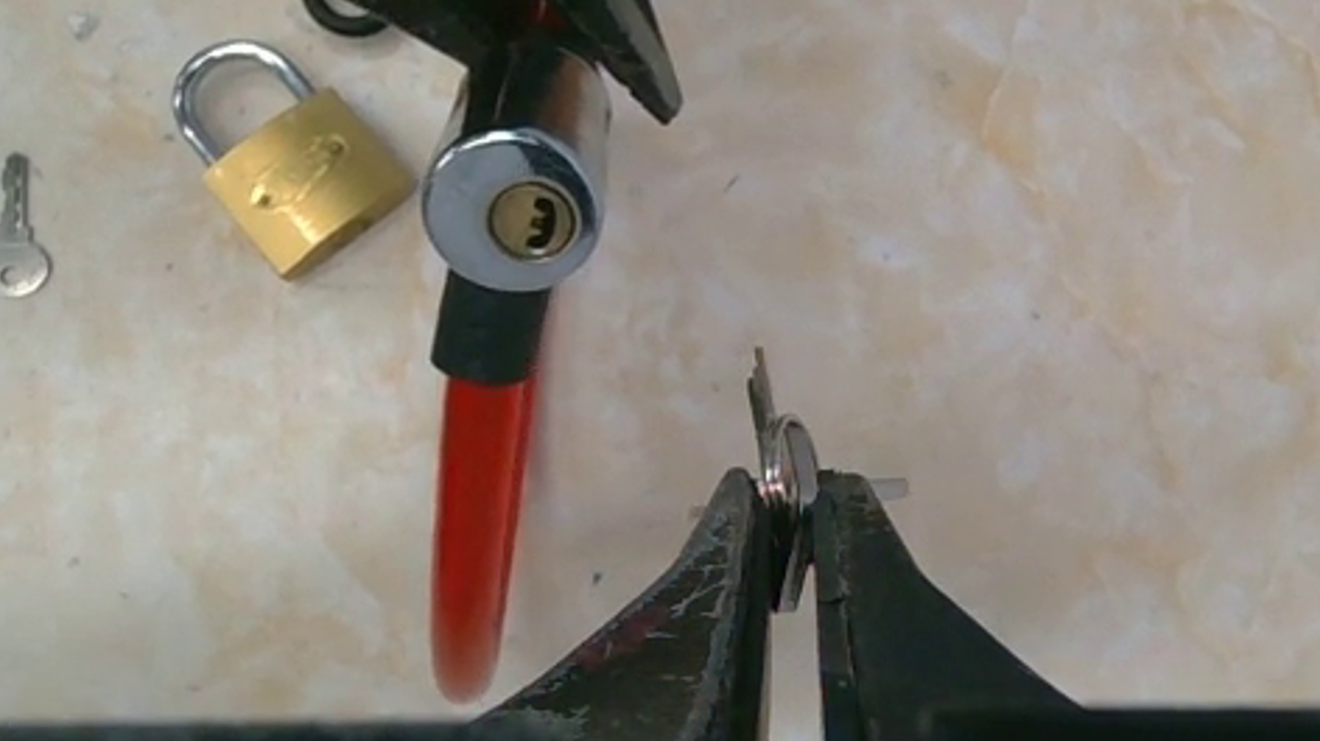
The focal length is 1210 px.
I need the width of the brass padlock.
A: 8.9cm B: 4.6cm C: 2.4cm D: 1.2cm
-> B
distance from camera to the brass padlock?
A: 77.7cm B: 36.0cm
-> B
